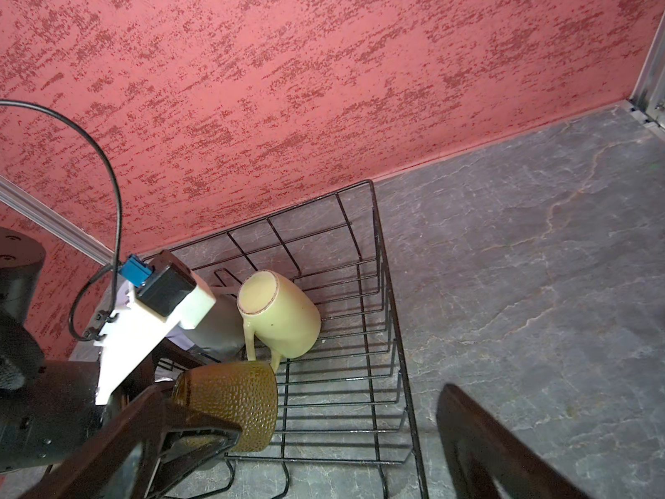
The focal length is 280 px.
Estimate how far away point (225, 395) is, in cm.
23.7
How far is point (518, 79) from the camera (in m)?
0.414
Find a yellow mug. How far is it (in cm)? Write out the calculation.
Pixel: (280, 314)
Edges: (248, 278), (297, 357)
Size in pixels = √((297 − 248)² + (357 − 278)²) = 93 px
Real size ≈ 11.7 cm
Depth = focal length × real size ÷ size in pixels = 280 × 11.7 ÷ 93 = 35.2 cm
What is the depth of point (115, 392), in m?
0.184
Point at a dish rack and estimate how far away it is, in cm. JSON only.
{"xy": [347, 413], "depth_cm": 33.8}
